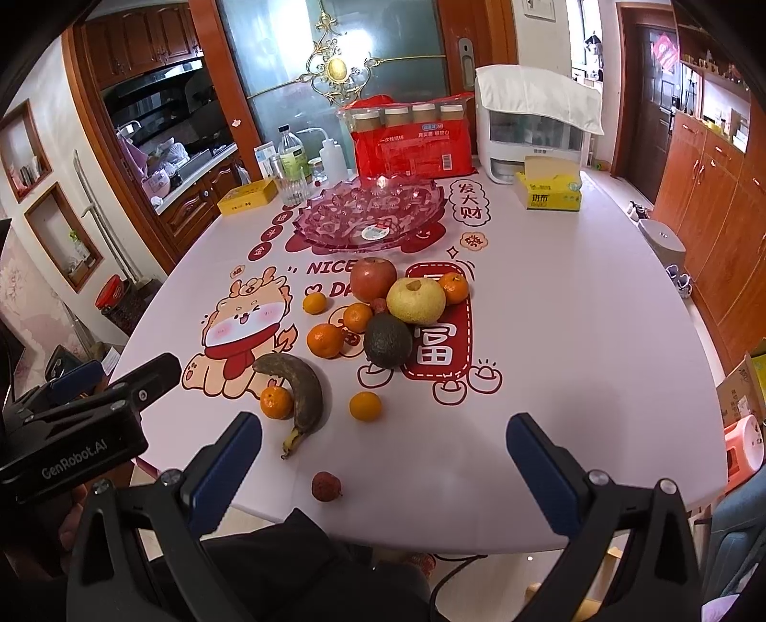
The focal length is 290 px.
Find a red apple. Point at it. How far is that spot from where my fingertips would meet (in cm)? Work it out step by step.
Where the fingertips would meet: at (386, 410), depth ≈ 12.9 cm
Red apple: at (373, 275), depth ≈ 39.1 cm
Forward = object depth - fingertip depth = 39.1 - 12.9 = 26.2 cm
Right of the fingertips ≈ -1.5 cm
Down from the fingertips ≈ -11.0 cm
Distance = sqrt(forward^2 + right^2 + down^2) = sqrt(26.2^2 + (-1.5)^2 + (-11.0)^2) = 28.5 cm
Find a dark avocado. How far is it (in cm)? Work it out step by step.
Location: (387, 335)
Edge pixels: (379, 366), (396, 317)
Size in pixels = sqrt((396 - 379)^2 + (366 - 317)^2) = 52 px
Physical size ≈ 5.8 cm
Distance from the camera = focal length * physical size / size in pixels = 290 * 5.8 / 52 = 32.3 cm
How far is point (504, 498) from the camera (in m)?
0.240
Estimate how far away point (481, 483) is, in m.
0.256
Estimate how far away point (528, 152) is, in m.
0.505
